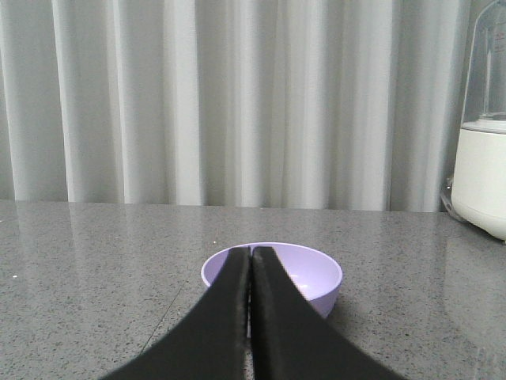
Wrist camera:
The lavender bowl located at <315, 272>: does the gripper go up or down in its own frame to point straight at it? Down.
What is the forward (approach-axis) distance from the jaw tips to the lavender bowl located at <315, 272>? Approx. 24.1 cm.
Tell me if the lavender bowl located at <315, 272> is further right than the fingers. yes
